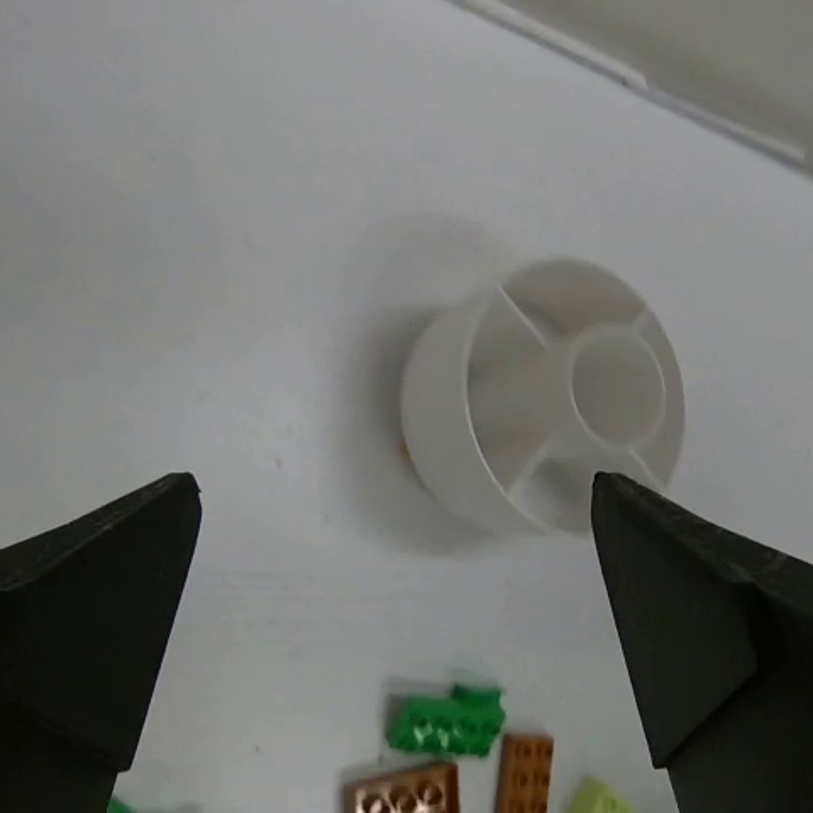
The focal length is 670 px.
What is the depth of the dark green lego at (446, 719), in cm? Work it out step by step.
Real span ≈ 3.2 cm
Edge pixels: (445, 755), (448, 699)
Span in the image = √((448 − 445)² + (755 − 699)²) = 56 px
Distance from the camera = focal length × real span ÷ span in the image = 670 × 3.2 ÷ 56 = 38.3 cm
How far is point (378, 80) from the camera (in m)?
0.425
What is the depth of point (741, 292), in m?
0.561
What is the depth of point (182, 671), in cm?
32.7
